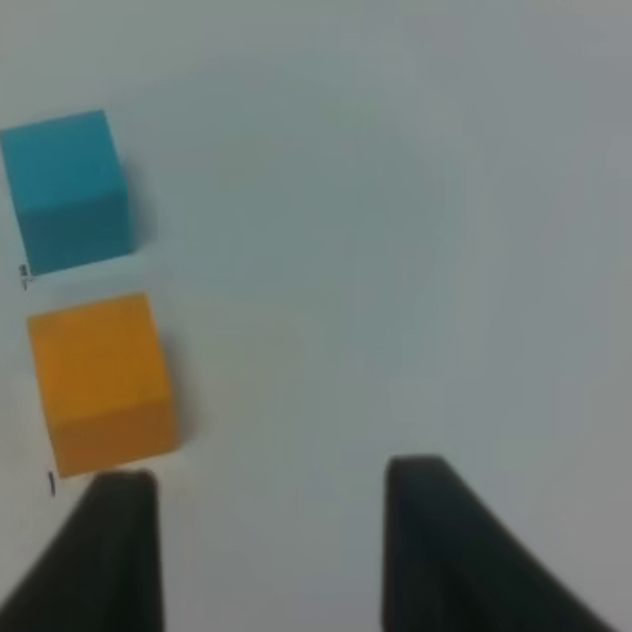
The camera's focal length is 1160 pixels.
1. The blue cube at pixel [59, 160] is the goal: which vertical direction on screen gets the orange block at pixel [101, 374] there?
up
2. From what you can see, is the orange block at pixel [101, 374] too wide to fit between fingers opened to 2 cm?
yes
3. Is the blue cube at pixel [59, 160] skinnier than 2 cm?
no
